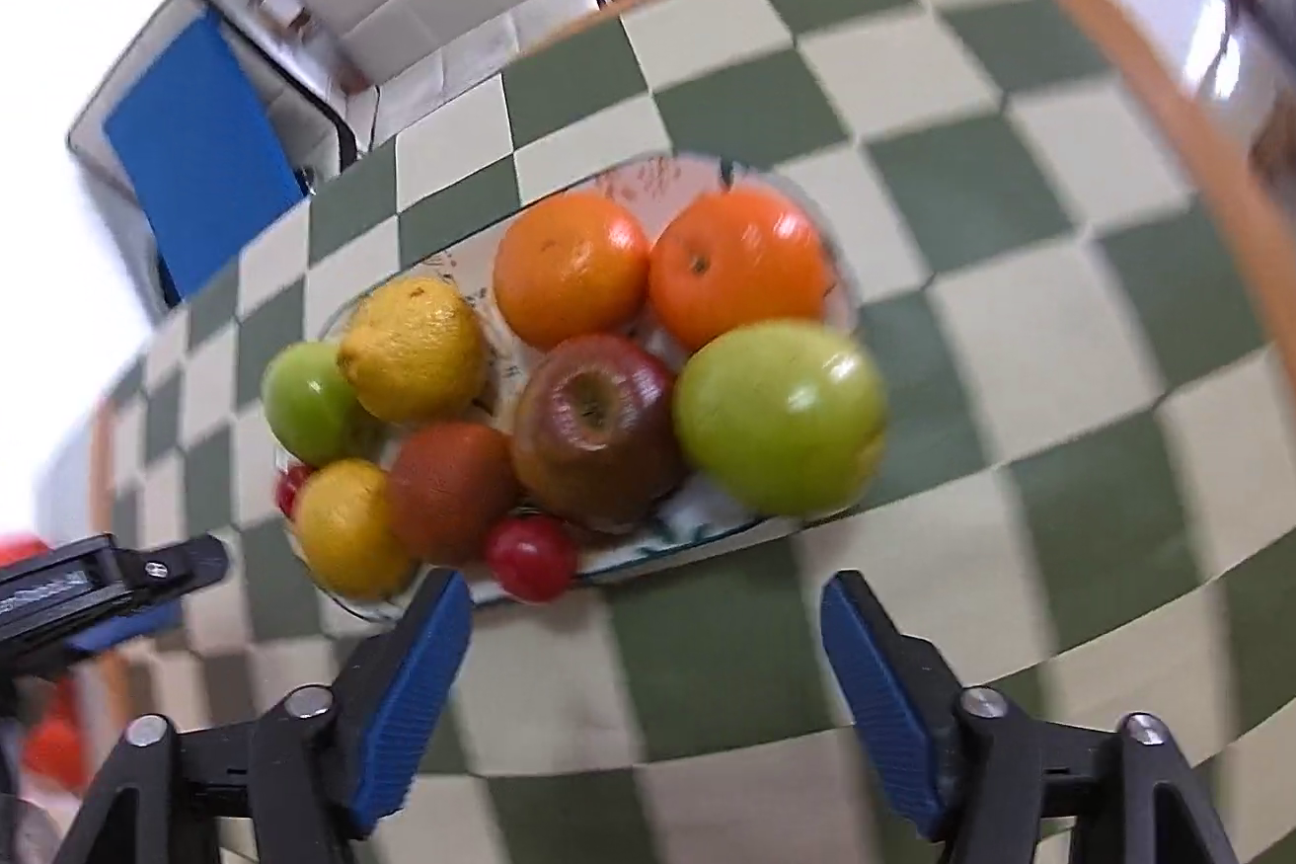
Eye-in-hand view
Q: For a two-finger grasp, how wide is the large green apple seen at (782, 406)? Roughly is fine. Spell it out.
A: fifty-nine millimetres
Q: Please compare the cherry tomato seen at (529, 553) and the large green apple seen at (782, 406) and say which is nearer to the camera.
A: the large green apple
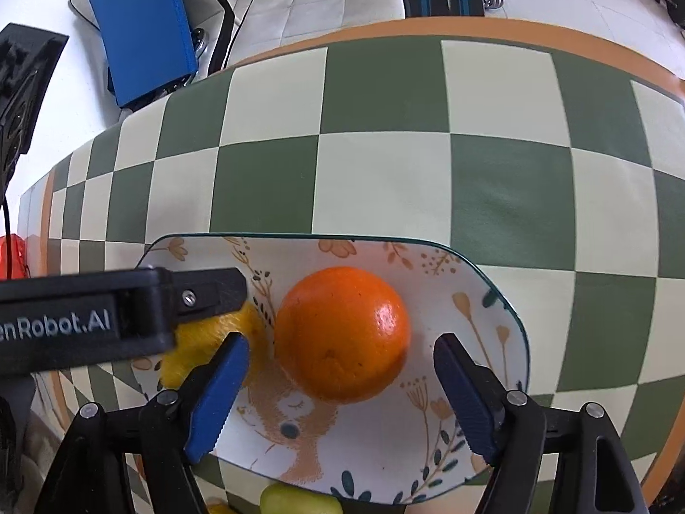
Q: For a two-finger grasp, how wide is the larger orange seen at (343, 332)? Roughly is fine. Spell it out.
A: fifty-nine millimetres
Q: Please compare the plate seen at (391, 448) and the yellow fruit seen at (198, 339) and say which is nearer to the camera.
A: the yellow fruit
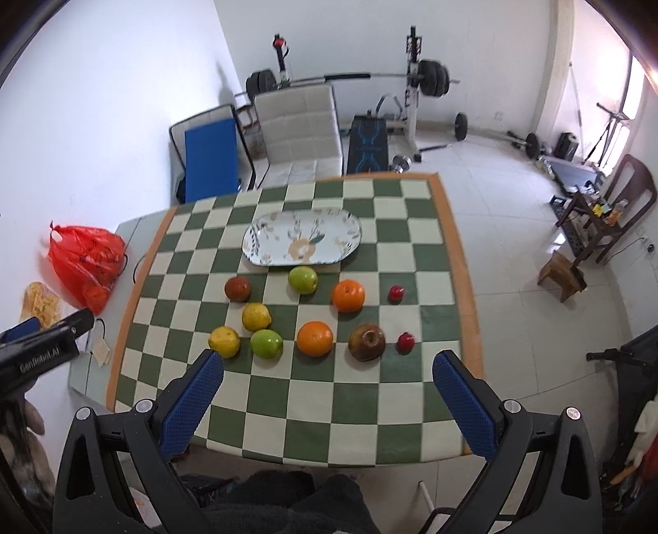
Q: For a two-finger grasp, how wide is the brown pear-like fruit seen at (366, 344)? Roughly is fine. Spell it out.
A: sixty-three millimetres
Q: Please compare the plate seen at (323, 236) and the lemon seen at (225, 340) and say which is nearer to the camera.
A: the lemon
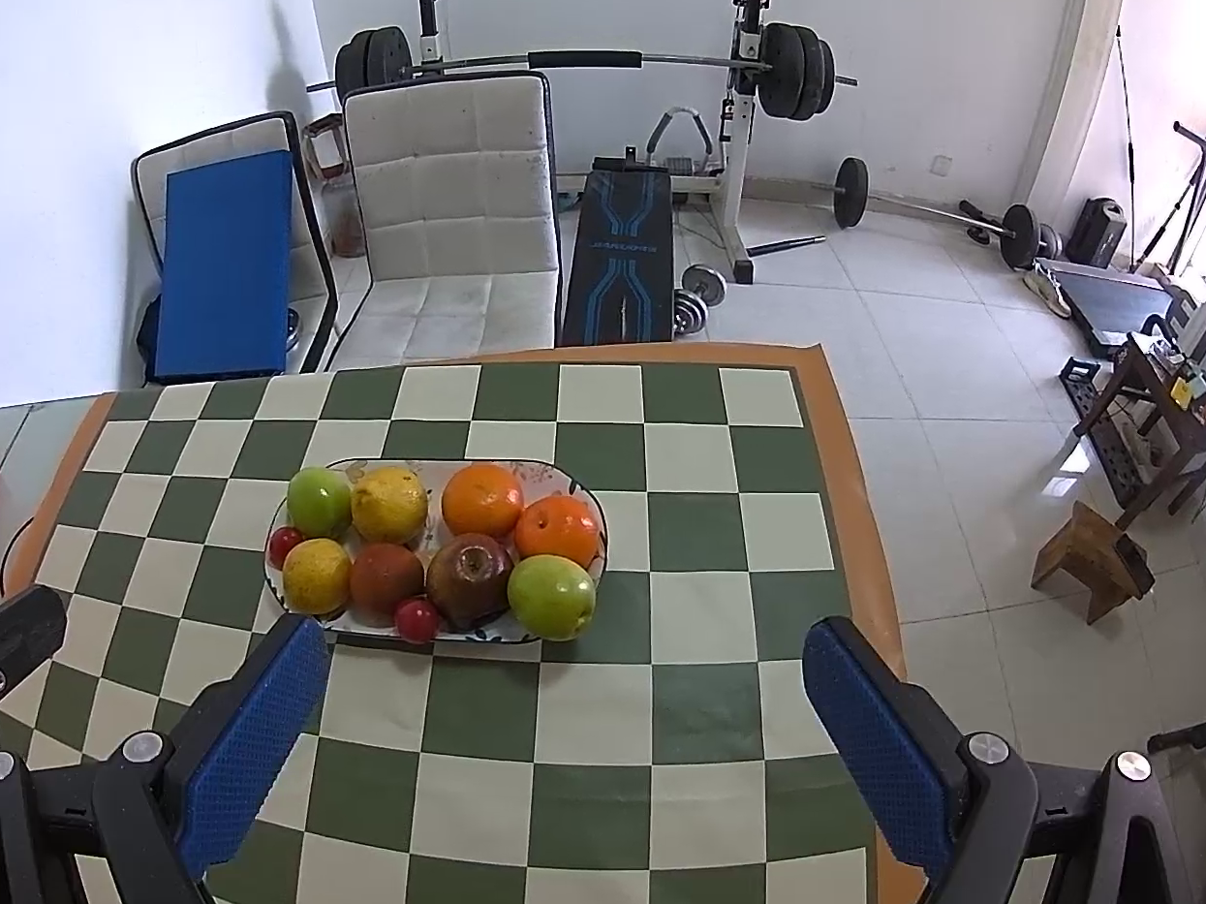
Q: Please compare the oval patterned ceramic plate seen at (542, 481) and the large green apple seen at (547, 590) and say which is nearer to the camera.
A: the large green apple
